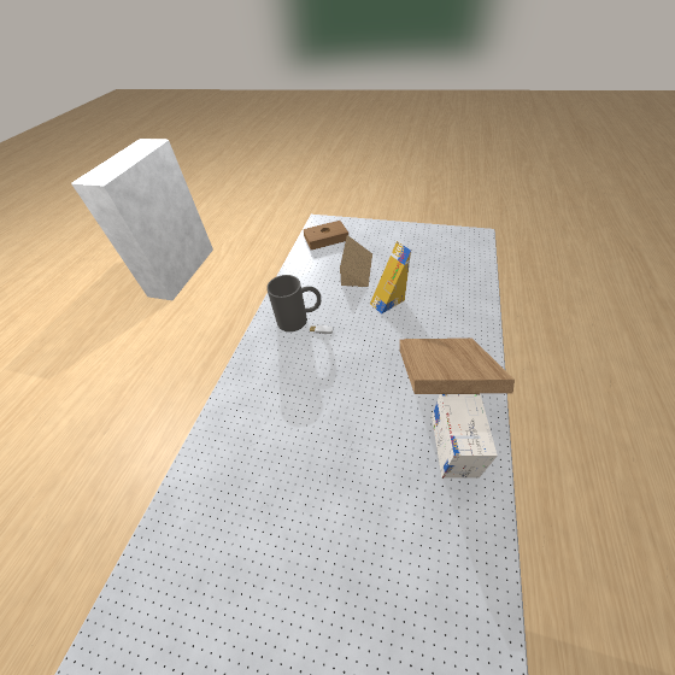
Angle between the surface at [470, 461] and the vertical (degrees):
1
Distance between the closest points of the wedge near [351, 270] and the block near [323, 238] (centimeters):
5
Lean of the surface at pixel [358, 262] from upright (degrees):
50
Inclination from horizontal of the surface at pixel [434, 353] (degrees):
32
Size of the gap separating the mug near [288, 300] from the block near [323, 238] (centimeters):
22
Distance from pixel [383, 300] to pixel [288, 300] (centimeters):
20
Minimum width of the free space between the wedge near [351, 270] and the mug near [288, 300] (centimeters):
10
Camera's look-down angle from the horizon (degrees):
50
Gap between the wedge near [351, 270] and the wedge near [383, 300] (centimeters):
4
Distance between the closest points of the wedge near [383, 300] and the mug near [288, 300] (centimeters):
11
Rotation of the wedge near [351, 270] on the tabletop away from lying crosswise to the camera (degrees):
82
